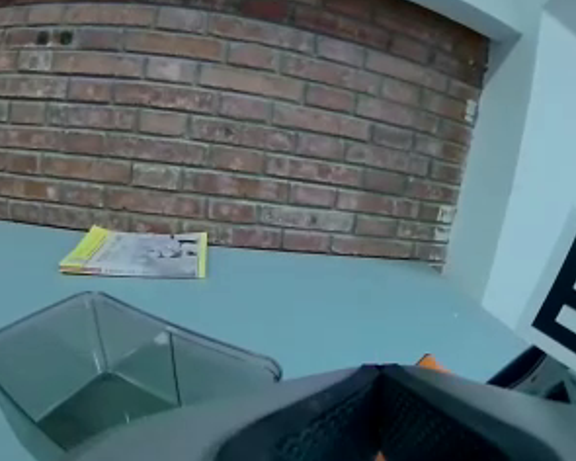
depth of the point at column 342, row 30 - 61.1 centimeters
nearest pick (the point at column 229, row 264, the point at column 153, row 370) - the point at column 153, row 370
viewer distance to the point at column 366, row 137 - 68.6 centimeters
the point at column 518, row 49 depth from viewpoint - 51.3 centimeters
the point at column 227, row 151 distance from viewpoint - 67.9 centimeters
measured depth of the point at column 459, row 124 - 68.4 centimeters
